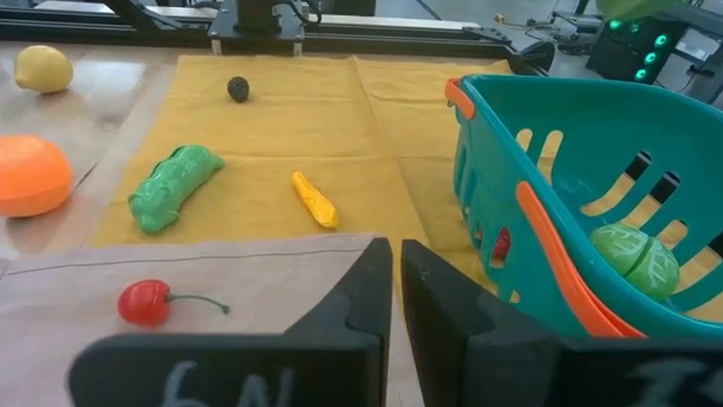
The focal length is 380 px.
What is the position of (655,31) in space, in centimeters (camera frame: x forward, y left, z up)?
(258.7, -198.5, 116.2)

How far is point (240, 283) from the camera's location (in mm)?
231

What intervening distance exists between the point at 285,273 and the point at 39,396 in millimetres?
128

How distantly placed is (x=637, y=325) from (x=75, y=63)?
1.862ft

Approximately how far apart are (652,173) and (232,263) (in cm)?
29.9

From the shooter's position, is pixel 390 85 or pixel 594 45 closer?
pixel 390 85

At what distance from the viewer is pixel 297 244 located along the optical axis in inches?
10.19

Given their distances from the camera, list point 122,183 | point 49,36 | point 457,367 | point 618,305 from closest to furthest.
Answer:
point 457,367, point 618,305, point 122,183, point 49,36

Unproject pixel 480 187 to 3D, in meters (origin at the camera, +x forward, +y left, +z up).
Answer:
(0.238, -0.073, 0.010)

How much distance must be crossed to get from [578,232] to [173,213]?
0.776 ft

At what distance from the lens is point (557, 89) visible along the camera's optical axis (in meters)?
0.291

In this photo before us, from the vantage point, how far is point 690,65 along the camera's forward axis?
2760 mm

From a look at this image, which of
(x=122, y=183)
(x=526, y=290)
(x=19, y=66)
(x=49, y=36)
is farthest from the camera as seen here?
(x=49, y=36)

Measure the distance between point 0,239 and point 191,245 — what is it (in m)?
0.119

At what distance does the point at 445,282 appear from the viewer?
0.079m

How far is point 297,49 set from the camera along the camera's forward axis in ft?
1.669

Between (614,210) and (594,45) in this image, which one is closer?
(614,210)

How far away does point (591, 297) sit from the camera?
13.4cm

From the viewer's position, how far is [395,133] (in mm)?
381

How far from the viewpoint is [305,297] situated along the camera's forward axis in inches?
9.02

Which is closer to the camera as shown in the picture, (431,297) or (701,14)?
(431,297)

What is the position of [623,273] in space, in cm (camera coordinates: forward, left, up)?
(22.9, -15.6, -4.2)

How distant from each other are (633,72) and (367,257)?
3.428 metres
